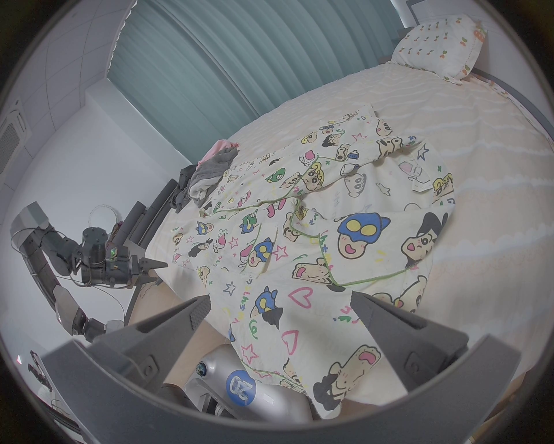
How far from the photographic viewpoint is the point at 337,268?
0.459 ft

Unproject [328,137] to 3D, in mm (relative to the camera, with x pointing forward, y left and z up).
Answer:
(295, -114, 189)

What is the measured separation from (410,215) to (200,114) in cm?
230.5

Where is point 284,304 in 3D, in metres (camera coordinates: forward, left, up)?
(0.130, -0.008, -0.077)

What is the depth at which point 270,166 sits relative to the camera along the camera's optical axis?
0.37 meters

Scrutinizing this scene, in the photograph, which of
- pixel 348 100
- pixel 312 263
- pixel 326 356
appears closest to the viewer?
pixel 326 356

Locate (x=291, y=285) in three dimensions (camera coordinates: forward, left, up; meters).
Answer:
(0.145, -0.015, -0.064)

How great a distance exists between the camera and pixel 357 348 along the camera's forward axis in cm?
8.4

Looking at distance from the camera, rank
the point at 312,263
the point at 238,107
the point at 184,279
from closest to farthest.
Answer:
1. the point at 312,263
2. the point at 184,279
3. the point at 238,107

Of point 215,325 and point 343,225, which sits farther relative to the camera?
point 215,325

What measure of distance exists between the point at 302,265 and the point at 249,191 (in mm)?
248

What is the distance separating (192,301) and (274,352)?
0.391 ft

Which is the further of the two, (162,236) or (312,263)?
(162,236)

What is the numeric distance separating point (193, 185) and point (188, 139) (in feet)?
6.81

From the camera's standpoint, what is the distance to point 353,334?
0.310 ft

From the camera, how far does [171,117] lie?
63.22 inches

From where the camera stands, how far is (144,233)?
1.79 meters

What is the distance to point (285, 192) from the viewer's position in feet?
0.88

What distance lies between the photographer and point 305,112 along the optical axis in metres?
0.56

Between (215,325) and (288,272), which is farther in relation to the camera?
(215,325)

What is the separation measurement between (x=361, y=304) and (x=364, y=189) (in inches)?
6.08

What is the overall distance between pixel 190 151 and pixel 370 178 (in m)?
2.78

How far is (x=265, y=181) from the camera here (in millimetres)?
339
